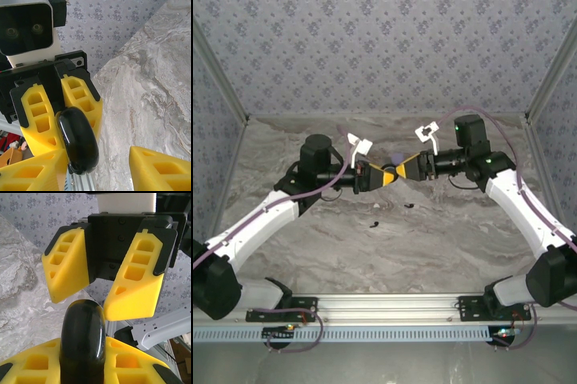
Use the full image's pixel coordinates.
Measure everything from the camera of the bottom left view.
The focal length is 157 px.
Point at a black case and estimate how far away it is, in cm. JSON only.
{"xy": [82, 344], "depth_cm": 6.2}
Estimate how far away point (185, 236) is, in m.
0.192
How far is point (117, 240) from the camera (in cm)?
14.5
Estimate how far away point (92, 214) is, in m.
0.147
